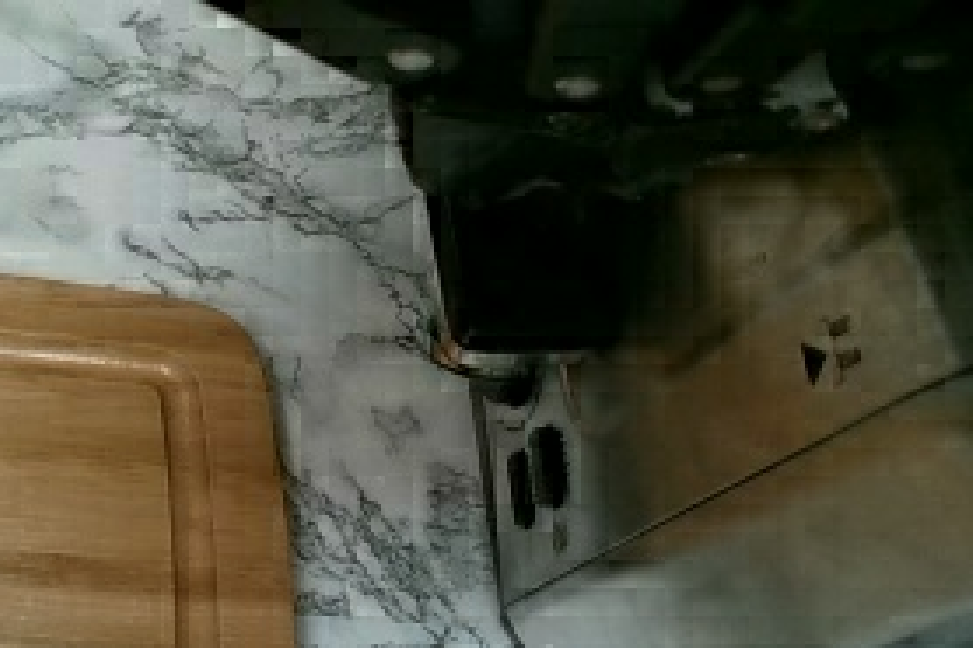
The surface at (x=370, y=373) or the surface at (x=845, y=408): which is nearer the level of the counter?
surface at (x=370, y=373)
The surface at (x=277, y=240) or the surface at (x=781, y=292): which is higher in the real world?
surface at (x=781, y=292)
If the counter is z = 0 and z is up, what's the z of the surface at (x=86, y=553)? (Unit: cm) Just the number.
1.8
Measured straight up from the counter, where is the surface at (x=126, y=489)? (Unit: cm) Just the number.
1.8
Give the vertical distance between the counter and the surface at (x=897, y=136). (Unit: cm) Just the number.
16.1
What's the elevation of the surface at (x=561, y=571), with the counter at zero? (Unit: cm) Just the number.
5.9
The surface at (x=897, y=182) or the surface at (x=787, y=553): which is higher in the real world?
surface at (x=897, y=182)
